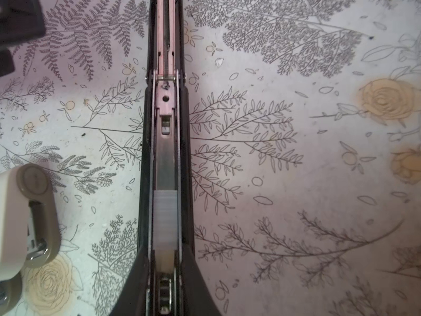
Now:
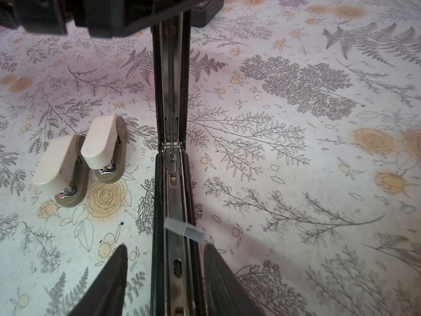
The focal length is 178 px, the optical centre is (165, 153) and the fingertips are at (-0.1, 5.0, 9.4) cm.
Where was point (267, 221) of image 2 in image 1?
[257, 266]
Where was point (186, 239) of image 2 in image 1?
out of view
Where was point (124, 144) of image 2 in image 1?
[48, 200]
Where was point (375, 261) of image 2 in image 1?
[394, 290]
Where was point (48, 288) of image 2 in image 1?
out of view
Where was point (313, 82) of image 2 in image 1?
[296, 10]
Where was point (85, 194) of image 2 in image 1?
[21, 288]
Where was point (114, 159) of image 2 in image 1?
[40, 233]
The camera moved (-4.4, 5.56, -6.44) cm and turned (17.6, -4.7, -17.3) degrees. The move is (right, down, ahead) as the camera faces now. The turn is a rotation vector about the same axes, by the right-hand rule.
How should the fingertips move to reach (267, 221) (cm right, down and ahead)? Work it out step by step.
Same point in image 1: (257, 266)
Lens distortion: small
Corrected for the turn = (257, 266) rotated by (-17.6, 4.7, 17.3) degrees = (249, 414)
Parallax in y = 414 − 221 = 193 px
Pixels from centre = 414 − 153 = 261 px
Depth = (focal length × move down − pixels from centre × move ahead) ÷ parallax = (178 × 5.56 − 261 × (-6.44)) ÷ 193 = (989.68 − (-1680.84)) ÷ 193 = 2670.52 ÷ 193 = 13.8 cm
Right of the camera ≈ 7.9 cm
Down from the camera ≈ 4.9 cm
Offset = (right, down, depth) − fingertips = (7.9, 4.9, 13.8) − (-0.1, 5.0, 9.4) = (8.0, -0.1, 4.4) cm
Between the fingers? no
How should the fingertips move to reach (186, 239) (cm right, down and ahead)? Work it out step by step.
Same point in image 1: out of view, so can't triangulate
Depth ≈ 11.5 cm
Right of the camera ≈ 1.4 cm
Down from the camera ≈ 5.2 cm
Offset = (right, down, depth) − fingertips = (1.4, 5.2, 11.5) − (-0.1, 5.0, 9.4) = (1.5, 0.2, 2.1) cm
Between the fingers? no
